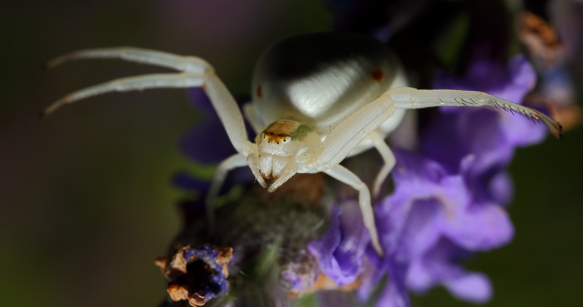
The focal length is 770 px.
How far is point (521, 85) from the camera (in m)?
0.036
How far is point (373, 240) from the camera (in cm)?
3.4
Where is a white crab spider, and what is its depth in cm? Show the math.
Pixel: (302, 106)
Edge pixels: (50, 64), (561, 127)
Apparent size = √((561 − 50)² + (127 − 64)²) = 515 px
Physical size ≈ 2.2 cm
Distance from the camera = focal length × physical size / apparent size = 770 × 2.2 / 515 = 3.3 cm
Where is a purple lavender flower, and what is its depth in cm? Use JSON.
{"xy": [343, 244], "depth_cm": 3.4}
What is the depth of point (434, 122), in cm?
3.8
